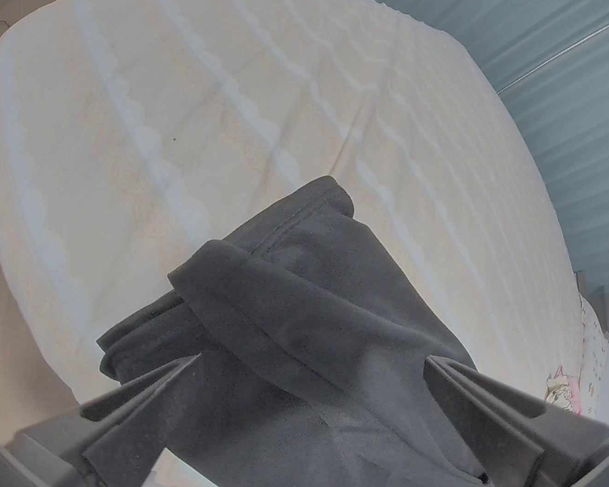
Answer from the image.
The depth of pixel (380, 91) is 0.248m.
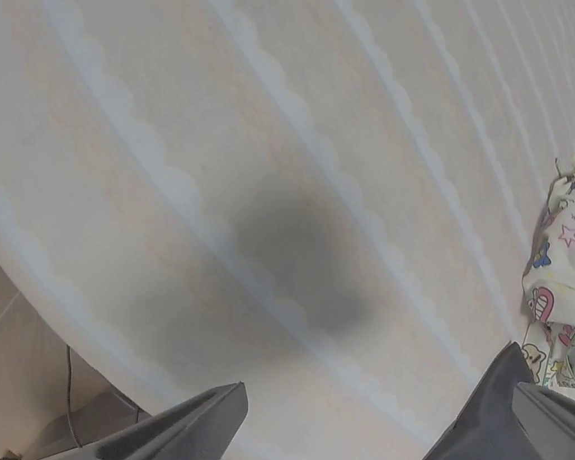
The depth of pixel (155, 267) is 0.141m.
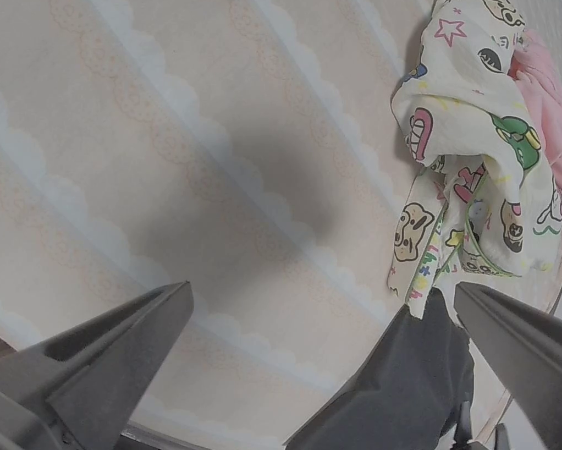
The depth of pixel (362, 389) is 0.241m.
